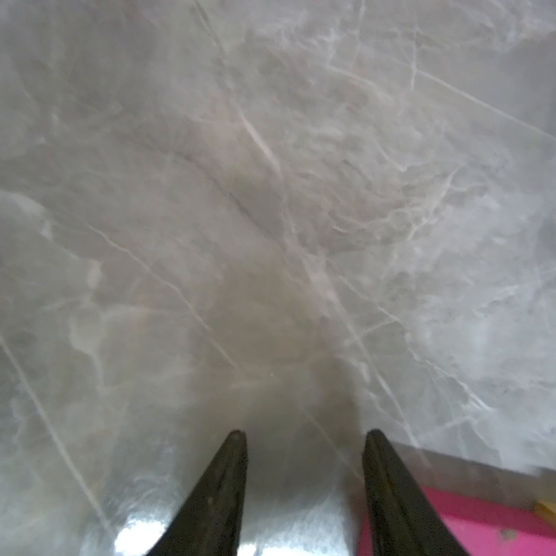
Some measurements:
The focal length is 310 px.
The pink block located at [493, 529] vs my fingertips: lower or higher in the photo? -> lower
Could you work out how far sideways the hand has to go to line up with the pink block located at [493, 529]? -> 2.2 in to the right
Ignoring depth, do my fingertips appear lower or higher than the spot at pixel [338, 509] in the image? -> higher
